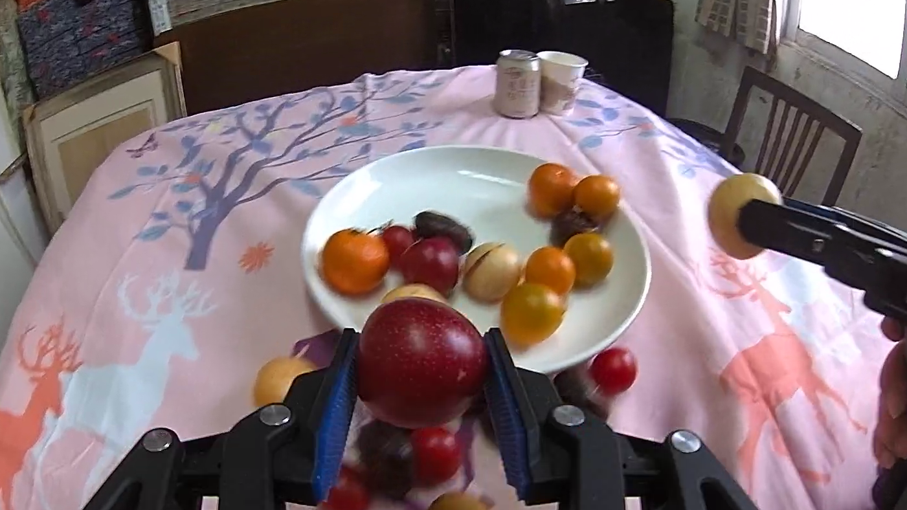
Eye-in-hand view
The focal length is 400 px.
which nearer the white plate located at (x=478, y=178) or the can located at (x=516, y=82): white plate
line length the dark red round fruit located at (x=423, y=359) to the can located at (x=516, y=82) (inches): 19.5
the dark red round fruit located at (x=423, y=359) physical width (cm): 3.5
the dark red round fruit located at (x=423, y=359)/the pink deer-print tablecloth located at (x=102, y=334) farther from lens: pink deer-print tablecloth
